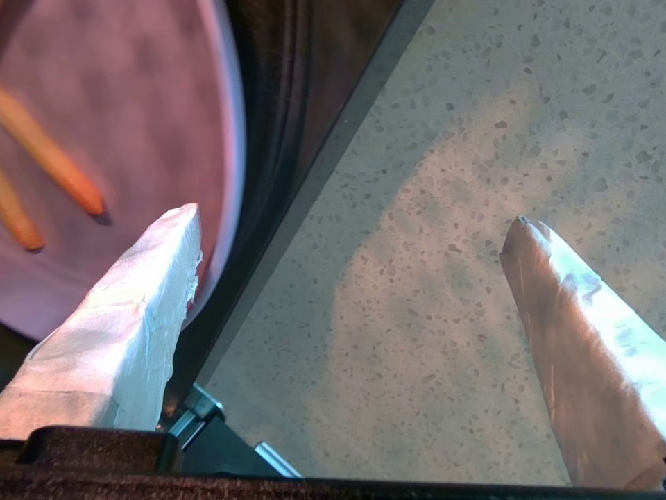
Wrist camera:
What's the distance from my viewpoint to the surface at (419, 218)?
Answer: 20.2 cm
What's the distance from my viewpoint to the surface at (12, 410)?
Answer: 6.3 cm
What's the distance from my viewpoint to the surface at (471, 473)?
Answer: 26.8 cm
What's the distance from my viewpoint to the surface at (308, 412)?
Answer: 29.1 cm
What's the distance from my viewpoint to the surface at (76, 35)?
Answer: 15.0 cm
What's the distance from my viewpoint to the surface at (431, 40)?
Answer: 16.6 cm
